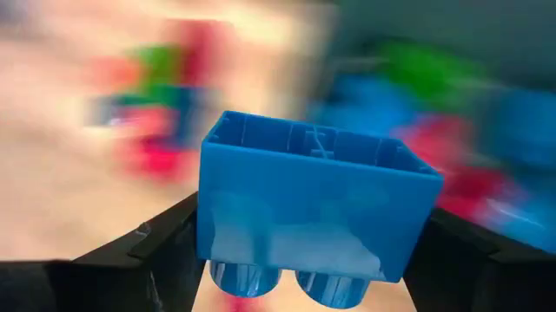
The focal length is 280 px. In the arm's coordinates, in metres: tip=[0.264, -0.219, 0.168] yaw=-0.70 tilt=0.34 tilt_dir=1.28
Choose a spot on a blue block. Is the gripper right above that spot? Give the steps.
Blue block: pixel (319, 193)
Where the gripper would land: (304, 201)
Offset right in the picture ≈ 0.006 m
Offset up in the picture ≈ 0.009 m
Picture right, in the arm's axes = (cos(yaw), sin(yaw)) = (cos(-0.70), sin(-0.70)) = (0.765, -0.644)
Picture up, in the arm's axes = (-sin(yaw), cos(yaw)) = (0.644, 0.765)
Move = offset right * picture right + offset up * picture up = 0.006 * (0.765, -0.644) + 0.009 * (0.644, 0.765) = (0.010, 0.003) m
Goal = tip + move = (0.264, -0.219) + (0.010, 0.003) = (0.274, -0.216) m
Length of the move = sqrt(0.010^2 + 0.003^2) = 0.010 m
Lined up (within 0.02 m)? 0.010 < 0.02, so yes
